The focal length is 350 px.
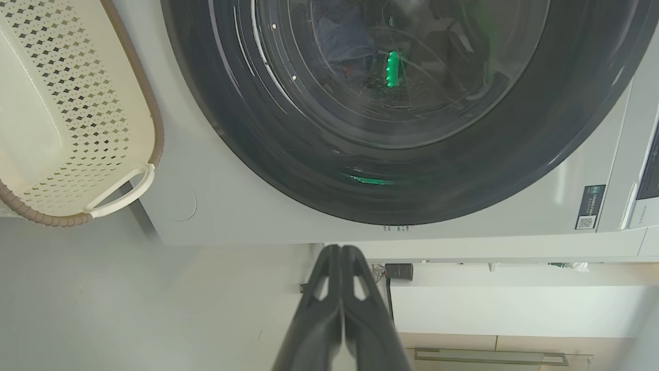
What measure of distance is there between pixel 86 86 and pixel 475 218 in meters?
0.55

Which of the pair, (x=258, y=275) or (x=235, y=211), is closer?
(x=235, y=211)

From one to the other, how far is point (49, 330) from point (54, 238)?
12.2 centimetres

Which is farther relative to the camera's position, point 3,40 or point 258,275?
point 258,275

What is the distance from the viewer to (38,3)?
41.0 cm

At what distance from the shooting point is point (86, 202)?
388 mm

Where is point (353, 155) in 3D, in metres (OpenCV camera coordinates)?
(0.032, -0.038, 0.452)

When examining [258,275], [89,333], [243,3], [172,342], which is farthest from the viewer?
[258,275]

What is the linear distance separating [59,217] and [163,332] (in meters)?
0.39

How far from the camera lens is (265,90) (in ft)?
1.42

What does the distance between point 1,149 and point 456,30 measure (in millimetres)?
561

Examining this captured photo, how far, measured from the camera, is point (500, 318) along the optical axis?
11.166ft

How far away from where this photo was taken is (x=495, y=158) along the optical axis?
40.8 centimetres

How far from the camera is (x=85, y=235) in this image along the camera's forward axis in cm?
51.1

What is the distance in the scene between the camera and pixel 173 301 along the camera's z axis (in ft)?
2.20

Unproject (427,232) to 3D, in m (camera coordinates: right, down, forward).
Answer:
(0.143, 0.069, 0.498)

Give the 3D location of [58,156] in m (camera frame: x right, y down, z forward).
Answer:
(-0.371, -0.040, 0.478)

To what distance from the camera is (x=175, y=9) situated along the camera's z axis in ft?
1.27

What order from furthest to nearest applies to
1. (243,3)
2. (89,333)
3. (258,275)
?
(258,275) > (89,333) > (243,3)

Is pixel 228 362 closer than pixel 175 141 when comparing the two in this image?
No

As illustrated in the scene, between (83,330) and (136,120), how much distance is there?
1.026 feet

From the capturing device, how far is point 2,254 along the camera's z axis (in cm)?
40.1

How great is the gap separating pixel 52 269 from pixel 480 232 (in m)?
0.59
